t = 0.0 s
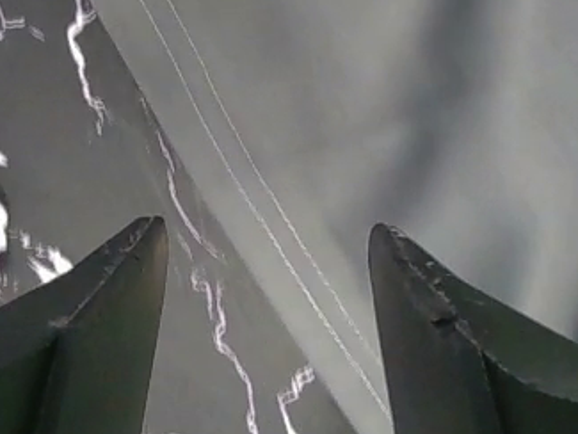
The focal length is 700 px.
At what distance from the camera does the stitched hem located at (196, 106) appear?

The camera depth at the stitched hem located at (196, 106) is 18.3 cm.

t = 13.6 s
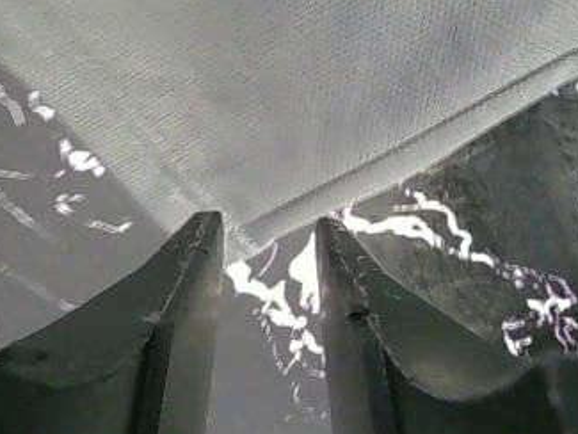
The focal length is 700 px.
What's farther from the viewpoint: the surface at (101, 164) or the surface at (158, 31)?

As for the surface at (101, 164) and the surface at (158, 31), the farther away is the surface at (101, 164).

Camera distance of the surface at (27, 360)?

Measured from the camera, the surface at (27, 360) is 7.1 cm away.

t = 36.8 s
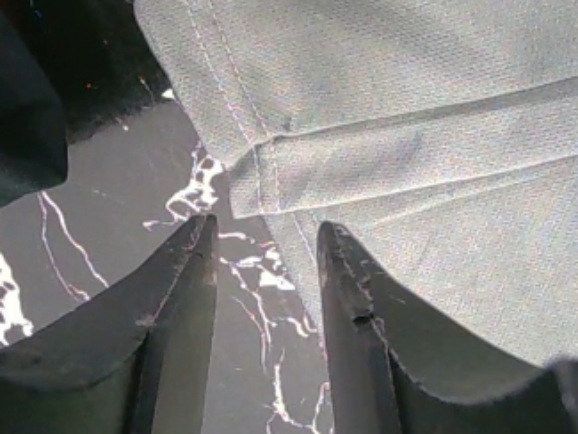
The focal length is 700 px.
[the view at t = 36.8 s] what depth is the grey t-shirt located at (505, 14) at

From where the picture was taken, the grey t-shirt located at (505, 14) is about 18.3 cm away.

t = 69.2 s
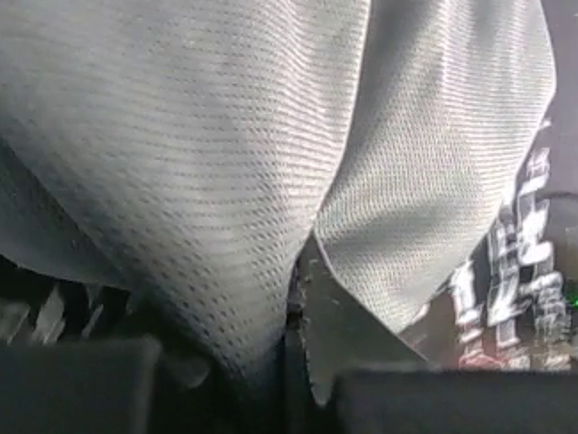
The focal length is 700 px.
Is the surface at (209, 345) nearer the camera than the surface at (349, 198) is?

Yes.

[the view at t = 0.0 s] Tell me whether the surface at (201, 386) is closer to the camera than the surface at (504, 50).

No.

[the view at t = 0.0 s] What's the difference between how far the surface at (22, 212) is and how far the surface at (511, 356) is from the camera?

The surface at (22, 212) is more remote from the camera than the surface at (511, 356) by 12.4 cm.

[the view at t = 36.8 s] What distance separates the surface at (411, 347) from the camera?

The distance from the camera to the surface at (411, 347) is 8.2 cm.

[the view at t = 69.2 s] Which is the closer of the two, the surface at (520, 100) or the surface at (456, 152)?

Of the surface at (520, 100) and the surface at (456, 152), the camera is closer to the surface at (456, 152).

